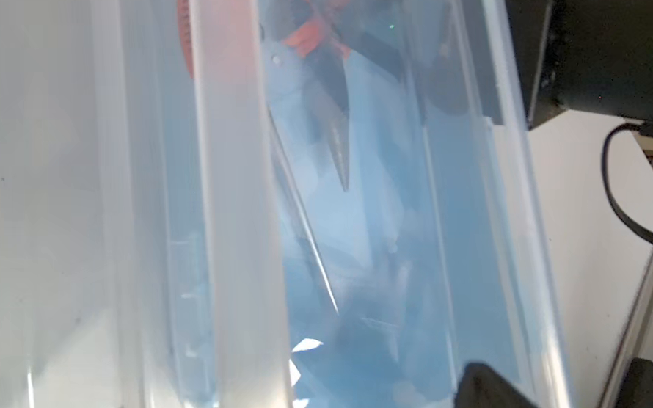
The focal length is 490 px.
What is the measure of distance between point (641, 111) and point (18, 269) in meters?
0.257

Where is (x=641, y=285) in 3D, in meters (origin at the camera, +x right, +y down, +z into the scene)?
(0.254, 0.056, 0.505)

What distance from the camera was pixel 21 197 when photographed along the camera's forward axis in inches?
7.25

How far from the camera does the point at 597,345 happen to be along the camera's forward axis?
45.1cm

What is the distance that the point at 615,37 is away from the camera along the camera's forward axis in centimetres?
21.8

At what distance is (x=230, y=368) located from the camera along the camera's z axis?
0.097m

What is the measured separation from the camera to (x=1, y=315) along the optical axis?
17.9cm

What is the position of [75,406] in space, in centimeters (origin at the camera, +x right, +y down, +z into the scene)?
(-10.3, 7.7, 19.8)

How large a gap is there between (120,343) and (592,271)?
382mm

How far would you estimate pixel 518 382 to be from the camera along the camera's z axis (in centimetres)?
27.7

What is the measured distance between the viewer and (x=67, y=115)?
0.644ft

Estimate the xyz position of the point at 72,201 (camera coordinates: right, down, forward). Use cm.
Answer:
(-10.9, 0.0, 19.8)

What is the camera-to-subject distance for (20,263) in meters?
0.184

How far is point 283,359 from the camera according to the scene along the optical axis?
0.332ft
